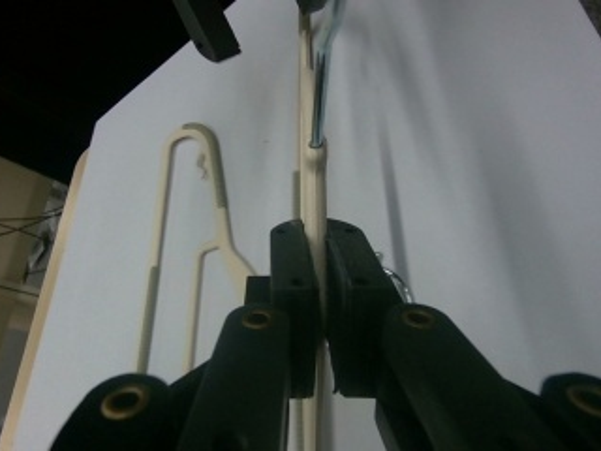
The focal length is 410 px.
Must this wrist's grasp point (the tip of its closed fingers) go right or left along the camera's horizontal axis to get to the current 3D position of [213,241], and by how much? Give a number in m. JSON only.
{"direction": "left", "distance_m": 0.066}

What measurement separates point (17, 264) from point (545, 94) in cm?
179.1

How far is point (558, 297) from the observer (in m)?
0.15

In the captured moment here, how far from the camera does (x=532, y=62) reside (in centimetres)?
19.4

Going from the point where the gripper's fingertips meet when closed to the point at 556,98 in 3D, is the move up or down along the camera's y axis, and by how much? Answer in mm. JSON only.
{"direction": "up", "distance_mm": 62}

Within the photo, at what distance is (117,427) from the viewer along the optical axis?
0.165ft

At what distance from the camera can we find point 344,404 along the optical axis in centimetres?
18.7

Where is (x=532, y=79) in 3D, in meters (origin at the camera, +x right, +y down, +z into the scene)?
(0.106, -0.067, 0.191)

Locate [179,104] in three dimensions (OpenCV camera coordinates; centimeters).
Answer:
(-12.3, -12.3, 40.7)

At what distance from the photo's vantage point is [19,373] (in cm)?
46.5

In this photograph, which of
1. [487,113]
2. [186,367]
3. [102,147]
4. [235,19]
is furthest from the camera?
[102,147]

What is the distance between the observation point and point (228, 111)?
0.34m

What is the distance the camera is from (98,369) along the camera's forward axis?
32.2cm

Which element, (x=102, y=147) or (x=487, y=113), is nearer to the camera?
(x=487, y=113)

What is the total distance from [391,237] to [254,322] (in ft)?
0.47

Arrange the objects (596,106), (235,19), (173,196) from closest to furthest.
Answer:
(596,106), (173,196), (235,19)

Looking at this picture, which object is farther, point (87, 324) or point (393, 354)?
point (87, 324)

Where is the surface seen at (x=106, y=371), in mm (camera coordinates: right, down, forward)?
(-155, 116, 315)

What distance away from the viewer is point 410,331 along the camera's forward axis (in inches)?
2.72

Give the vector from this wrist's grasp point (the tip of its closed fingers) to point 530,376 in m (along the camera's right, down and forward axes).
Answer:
(0.079, 0.047, 0.036)

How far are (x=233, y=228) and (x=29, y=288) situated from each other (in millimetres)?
1601

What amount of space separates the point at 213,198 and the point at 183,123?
124 mm

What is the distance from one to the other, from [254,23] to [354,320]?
1.178 feet

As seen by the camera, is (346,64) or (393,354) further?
(346,64)

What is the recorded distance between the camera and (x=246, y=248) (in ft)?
0.88

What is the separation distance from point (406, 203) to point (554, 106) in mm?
75

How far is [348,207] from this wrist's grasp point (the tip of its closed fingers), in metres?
0.12
